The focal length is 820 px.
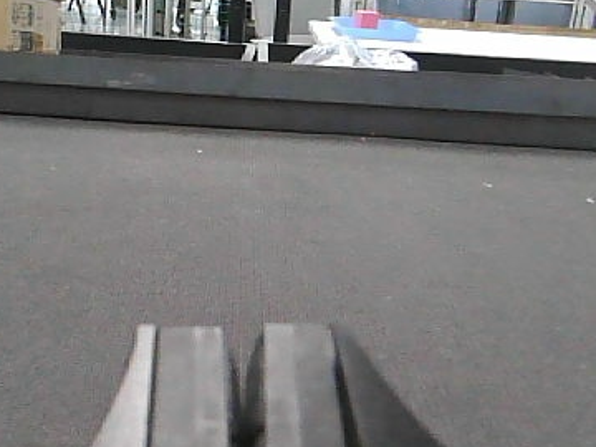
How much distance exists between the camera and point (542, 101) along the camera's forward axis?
0.97m

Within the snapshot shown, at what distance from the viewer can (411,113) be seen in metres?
0.97

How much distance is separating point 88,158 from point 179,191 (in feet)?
0.43

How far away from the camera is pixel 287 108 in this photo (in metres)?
0.97

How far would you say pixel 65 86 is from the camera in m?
0.95

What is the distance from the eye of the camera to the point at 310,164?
85.7cm

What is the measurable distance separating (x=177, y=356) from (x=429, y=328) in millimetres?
440

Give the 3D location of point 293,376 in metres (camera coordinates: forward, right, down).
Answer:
(0.105, -0.001, 0.019)

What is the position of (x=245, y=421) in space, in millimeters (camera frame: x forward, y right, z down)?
(99, -6, 23)

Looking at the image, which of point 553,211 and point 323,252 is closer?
point 323,252

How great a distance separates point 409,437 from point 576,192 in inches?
31.09

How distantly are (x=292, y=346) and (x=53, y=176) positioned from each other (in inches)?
27.18

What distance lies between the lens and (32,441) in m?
0.39

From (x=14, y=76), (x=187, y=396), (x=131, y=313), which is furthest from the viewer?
(x=14, y=76)

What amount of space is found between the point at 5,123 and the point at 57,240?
1.207ft

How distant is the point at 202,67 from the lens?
0.96 metres

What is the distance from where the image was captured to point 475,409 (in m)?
0.45

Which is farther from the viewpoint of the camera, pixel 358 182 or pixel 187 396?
pixel 358 182

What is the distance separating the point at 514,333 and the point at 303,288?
13.8 cm

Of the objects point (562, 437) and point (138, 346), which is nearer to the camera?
point (138, 346)

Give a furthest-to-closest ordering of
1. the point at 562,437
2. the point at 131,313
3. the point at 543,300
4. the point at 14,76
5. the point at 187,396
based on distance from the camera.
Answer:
the point at 14,76 > the point at 543,300 > the point at 131,313 > the point at 562,437 > the point at 187,396

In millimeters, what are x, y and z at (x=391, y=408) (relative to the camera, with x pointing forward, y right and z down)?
(104, 11, 22)

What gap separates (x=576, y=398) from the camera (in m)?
0.47
